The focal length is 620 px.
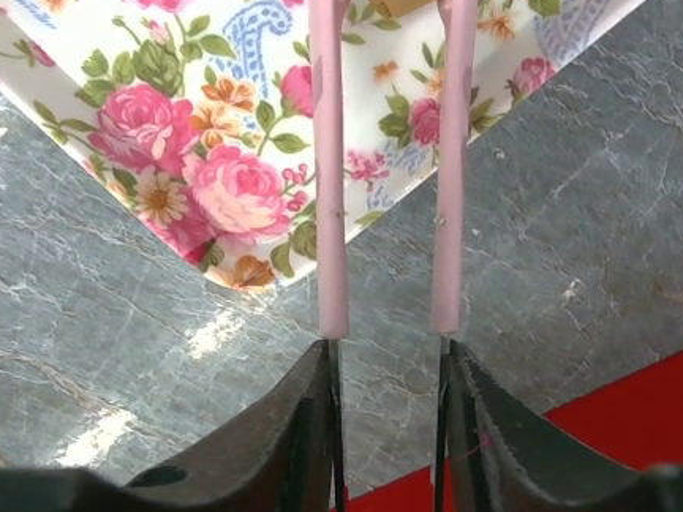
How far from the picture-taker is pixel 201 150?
0.602 ft

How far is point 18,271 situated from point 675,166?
0.21 m

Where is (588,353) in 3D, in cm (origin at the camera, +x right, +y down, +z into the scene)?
(8.9, 3.5, 21.4)

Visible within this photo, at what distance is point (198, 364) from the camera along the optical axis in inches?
8.40

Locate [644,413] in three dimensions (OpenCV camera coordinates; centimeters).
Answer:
(10.2, 5.3, 19.8)

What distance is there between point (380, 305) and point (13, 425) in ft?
0.44

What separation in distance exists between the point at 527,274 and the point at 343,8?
0.337 feet

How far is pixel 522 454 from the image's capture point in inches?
3.13

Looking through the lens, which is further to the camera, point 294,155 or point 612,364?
point 612,364

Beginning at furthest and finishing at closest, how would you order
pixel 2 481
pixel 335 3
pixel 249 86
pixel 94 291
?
pixel 94 291
pixel 249 86
pixel 335 3
pixel 2 481

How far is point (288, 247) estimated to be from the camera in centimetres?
18.9

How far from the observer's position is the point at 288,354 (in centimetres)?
21.3

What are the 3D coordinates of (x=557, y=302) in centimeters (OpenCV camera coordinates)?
(7.4, 1.6, 20.6)

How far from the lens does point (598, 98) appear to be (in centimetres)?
18.1

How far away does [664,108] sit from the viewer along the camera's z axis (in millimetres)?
182

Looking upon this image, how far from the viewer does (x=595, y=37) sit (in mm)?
158

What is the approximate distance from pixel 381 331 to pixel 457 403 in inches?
3.95

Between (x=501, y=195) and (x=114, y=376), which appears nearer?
(x=501, y=195)

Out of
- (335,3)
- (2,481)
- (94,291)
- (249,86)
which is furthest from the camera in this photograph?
(94,291)

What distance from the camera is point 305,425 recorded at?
0.314ft

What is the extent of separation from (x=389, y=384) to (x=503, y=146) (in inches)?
3.59

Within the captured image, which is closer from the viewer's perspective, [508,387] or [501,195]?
[501,195]
